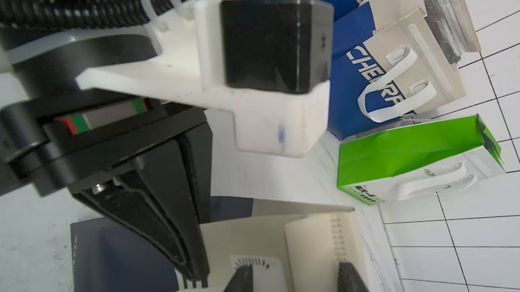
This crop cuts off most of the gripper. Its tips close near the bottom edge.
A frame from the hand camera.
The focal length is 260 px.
To grab the white handle located at (425, 186), do I steer left or right?
a) right
b) left

a)

How far is the bag located at (435, 157) from the end of the gripper fingers?
a) 39.9 centimetres
b) 70.8 centimetres
c) 22.5 centimetres
d) 12.7 centimetres

a)

